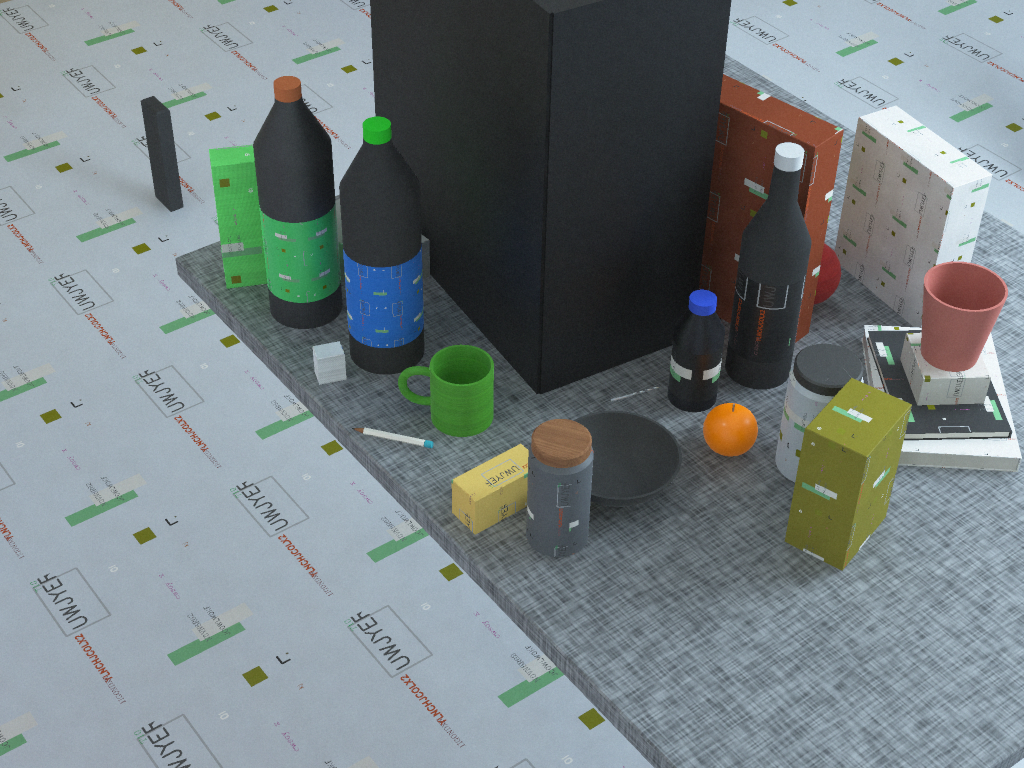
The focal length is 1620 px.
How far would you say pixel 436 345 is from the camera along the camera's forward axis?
1.929 meters

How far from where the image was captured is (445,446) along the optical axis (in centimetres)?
179.7

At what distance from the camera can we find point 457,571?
2729 mm

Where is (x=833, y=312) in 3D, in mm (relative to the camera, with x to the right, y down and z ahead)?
(394, -88, 1988)

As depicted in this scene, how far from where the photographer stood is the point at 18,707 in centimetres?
250.2

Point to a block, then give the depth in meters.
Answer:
[329, 362], 1.854 meters

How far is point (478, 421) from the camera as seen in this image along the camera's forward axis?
1800 millimetres

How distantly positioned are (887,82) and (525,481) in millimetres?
2581

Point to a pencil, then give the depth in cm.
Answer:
(395, 437), 179.7 cm

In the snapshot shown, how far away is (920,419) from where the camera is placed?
5.887 feet

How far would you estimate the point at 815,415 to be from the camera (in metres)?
1.684

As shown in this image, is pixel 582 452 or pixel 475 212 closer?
pixel 582 452

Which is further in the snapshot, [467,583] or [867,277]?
[467,583]

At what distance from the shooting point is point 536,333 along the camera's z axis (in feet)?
5.943

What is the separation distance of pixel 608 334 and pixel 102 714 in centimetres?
112.4

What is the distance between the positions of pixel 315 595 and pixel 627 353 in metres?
0.986

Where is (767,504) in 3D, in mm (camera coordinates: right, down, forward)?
(273, 129, 1735)

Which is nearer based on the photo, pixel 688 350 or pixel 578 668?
pixel 578 668

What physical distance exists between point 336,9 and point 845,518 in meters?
2.920
